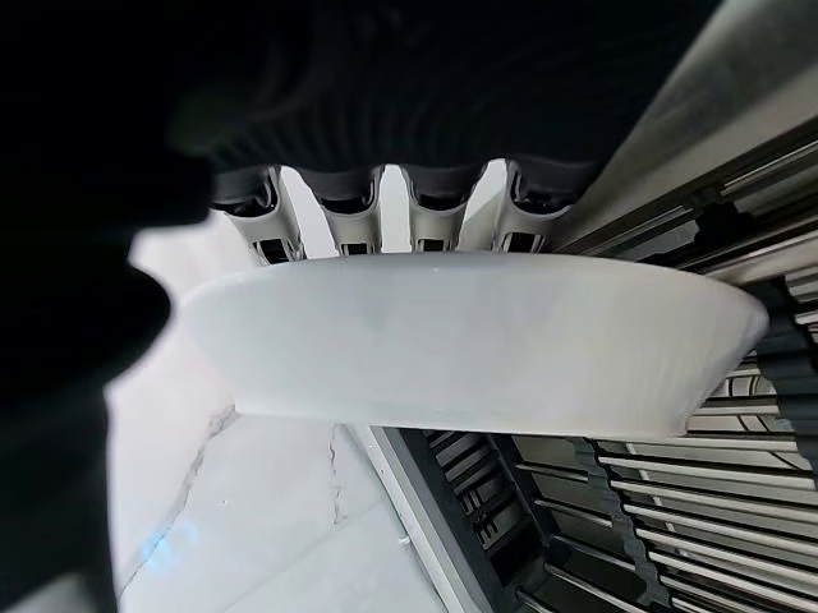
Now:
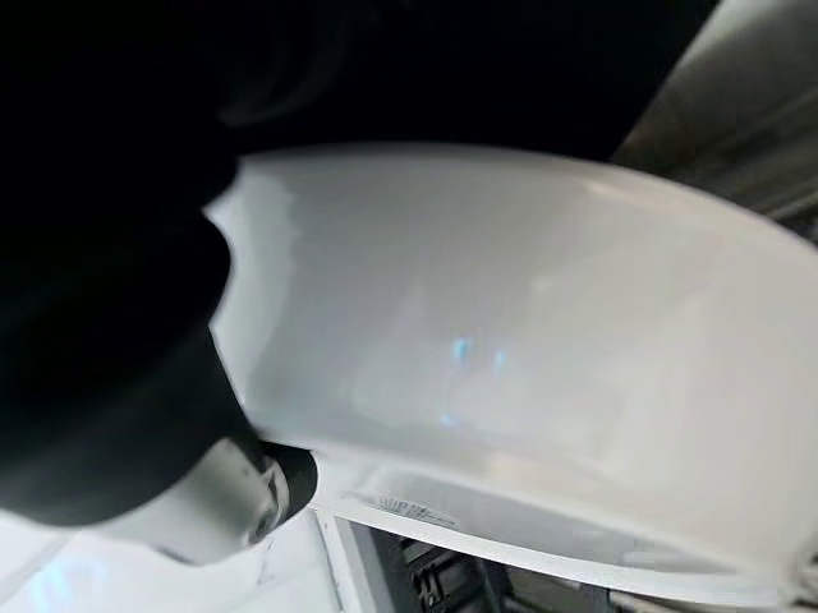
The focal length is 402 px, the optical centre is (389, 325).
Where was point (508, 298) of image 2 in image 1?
[491, 345]
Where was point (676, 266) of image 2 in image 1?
[585, 321]
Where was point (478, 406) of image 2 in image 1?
[484, 404]
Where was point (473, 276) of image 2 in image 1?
[469, 337]
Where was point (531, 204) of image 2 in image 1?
[495, 299]
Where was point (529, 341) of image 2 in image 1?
[508, 366]
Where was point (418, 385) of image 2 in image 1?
[447, 396]
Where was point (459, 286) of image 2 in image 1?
[462, 343]
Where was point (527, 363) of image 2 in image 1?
[509, 378]
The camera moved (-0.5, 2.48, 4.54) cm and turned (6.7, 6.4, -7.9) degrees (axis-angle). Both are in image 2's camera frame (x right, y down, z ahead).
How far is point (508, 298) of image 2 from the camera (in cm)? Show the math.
Match in image 1: (491, 345)
Lens distortion: small
Corrected for the turn = (491, 345) rotated by (-6.7, -6.4, 7.9) degrees = (439, 402)
Disparity in y = 402 - 298 = 104 px
Pixels from centre = 402 - 325 = 77 px
Depth = (focal length * move down - pixels from centre * move ahead) / disparity = (402 * 2.48 - 77 * 4.54) / 104 = (996.96 - 349.58) / 104 = 647.38 / 104 = 6.2 cm
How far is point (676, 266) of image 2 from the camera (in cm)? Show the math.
Match in image 1: (585, 321)
Lens distortion: small
Corrected for the turn = (585, 321) rotated by (-6.7, -6.4, 7.9) degrees = (529, 390)
Disparity in x = 529 - 676 = -147 px
Pixels from centre = 529 - 389 = 140 px
Depth = (focal length * move right - pixels from centre * move ahead) / disparity = (402 * (-0.5) - 140 * 4.54) / (-147) = (-201 - 635.6) / (-147) = -836.6 / (-147) = 5.7 cm
